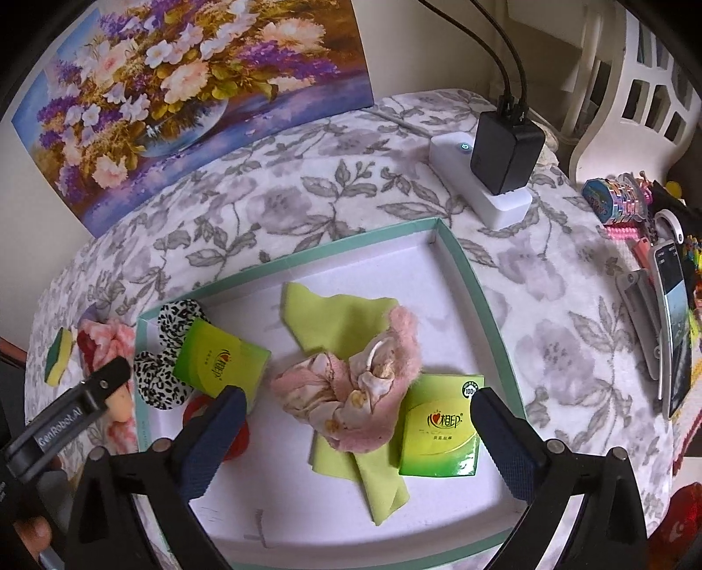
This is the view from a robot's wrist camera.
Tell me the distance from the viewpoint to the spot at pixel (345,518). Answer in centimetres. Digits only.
14.5
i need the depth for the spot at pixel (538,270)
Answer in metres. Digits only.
0.192
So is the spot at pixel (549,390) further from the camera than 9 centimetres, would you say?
Yes
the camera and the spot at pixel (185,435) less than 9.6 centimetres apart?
Yes
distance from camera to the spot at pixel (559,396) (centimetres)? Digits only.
15.3
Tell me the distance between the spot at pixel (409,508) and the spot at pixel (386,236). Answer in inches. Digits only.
7.7
